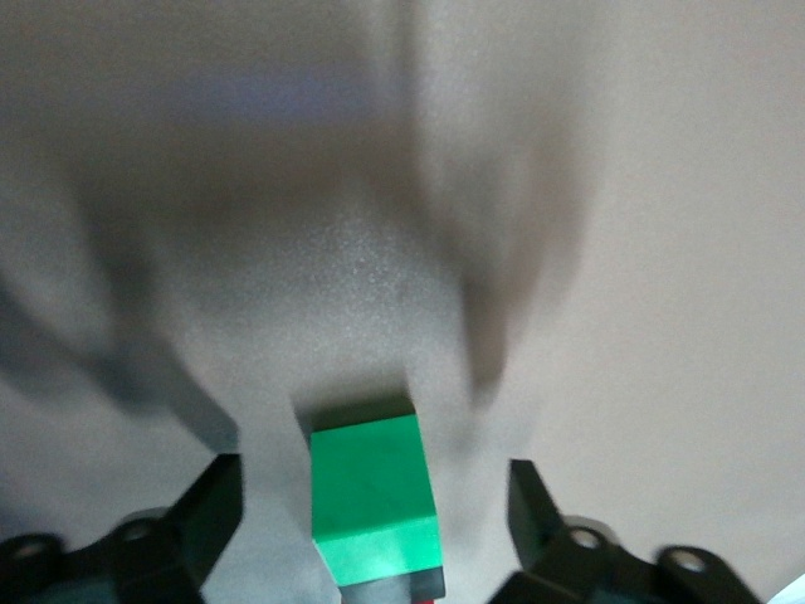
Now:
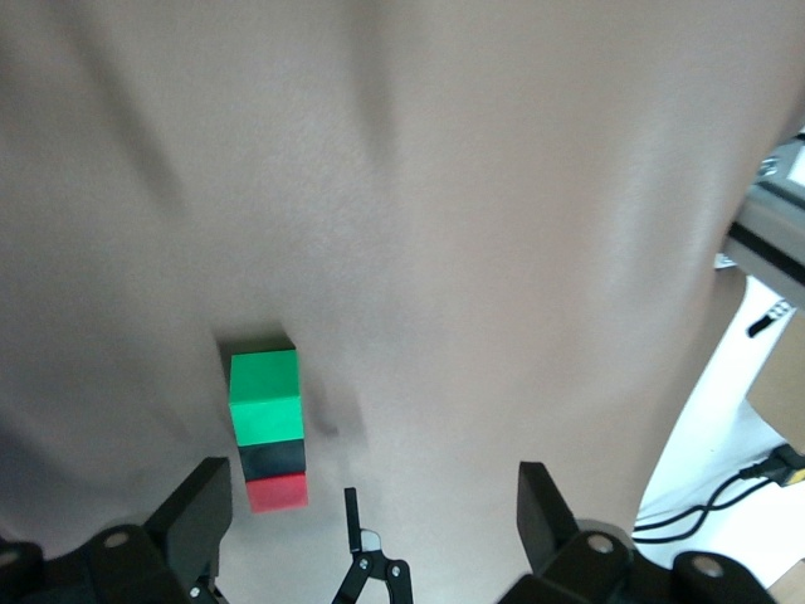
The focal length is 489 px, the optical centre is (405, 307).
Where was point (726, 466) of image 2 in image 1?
out of view
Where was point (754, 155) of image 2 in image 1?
out of view
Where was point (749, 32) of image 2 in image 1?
out of view
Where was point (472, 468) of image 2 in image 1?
hidden
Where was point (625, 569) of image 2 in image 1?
on the gripper
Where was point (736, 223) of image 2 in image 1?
out of view
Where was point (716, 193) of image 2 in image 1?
out of view
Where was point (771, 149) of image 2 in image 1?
out of view
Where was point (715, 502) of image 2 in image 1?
out of view
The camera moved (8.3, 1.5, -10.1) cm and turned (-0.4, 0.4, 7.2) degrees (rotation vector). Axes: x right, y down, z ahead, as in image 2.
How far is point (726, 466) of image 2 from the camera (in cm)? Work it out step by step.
Same point in image 1: out of view, so can't triangulate
Estimated depth ~ 49.9 cm
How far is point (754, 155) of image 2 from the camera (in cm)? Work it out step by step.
Same point in image 1: out of view, so can't triangulate
Estimated depth ~ 25.2 cm
